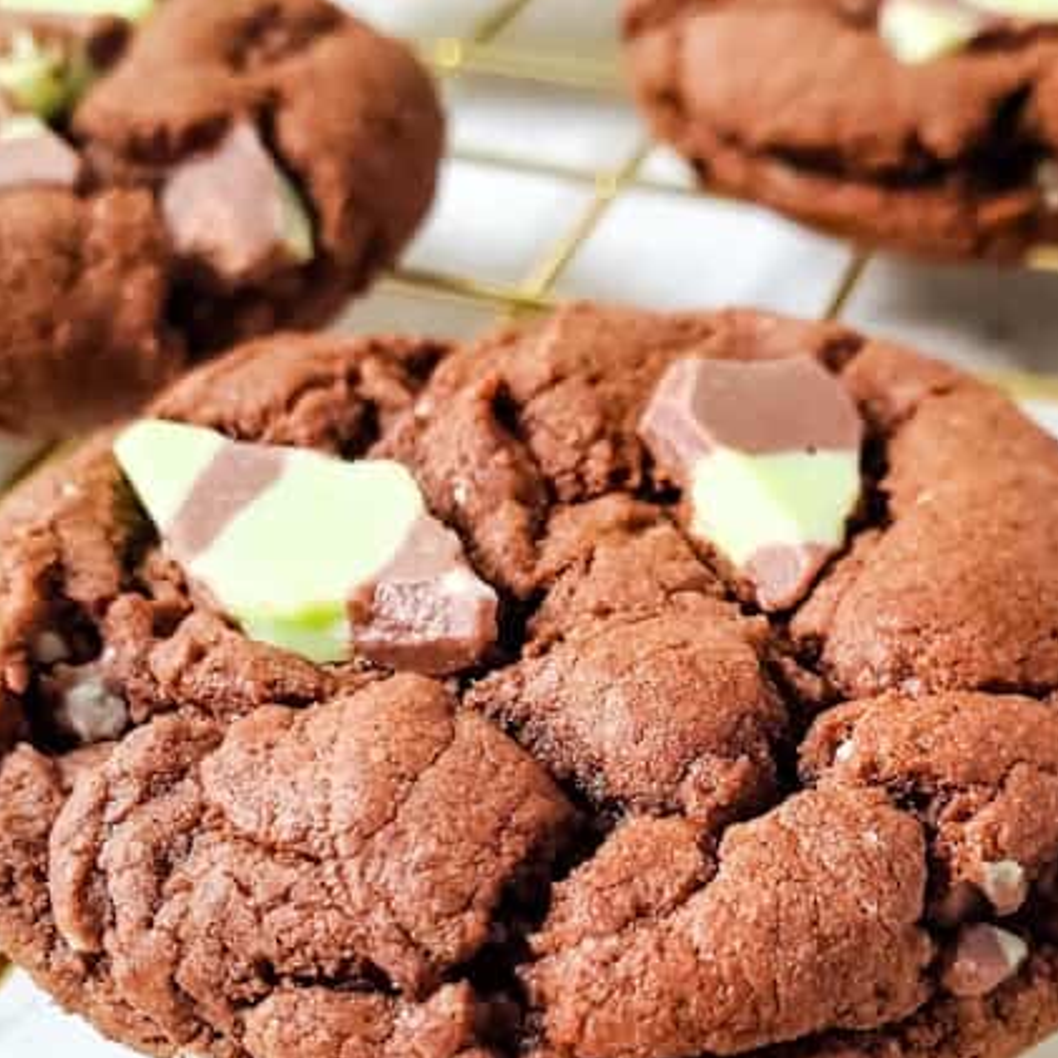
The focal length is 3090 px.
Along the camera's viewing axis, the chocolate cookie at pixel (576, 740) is 17.1 centimetres out.
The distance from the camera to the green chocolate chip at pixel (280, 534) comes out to 18.1 centimetres.
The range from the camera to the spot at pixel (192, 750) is 17.2 centimetres.
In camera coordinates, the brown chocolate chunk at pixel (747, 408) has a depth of 19.1 centimetres.
